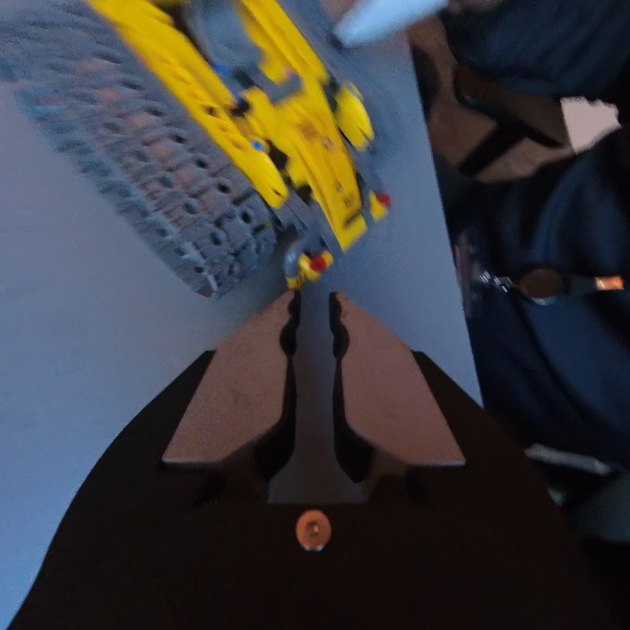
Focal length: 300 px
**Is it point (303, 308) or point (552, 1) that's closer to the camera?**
Point (303, 308)

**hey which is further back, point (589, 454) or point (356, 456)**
Point (589, 454)

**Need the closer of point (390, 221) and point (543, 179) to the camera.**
Point (390, 221)

